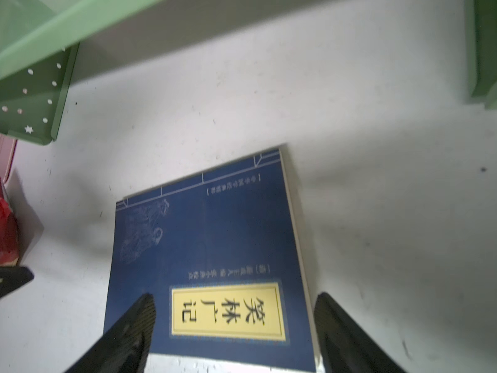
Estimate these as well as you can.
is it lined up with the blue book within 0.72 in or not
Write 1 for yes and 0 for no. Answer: 0
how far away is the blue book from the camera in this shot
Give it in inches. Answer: 6.6 in
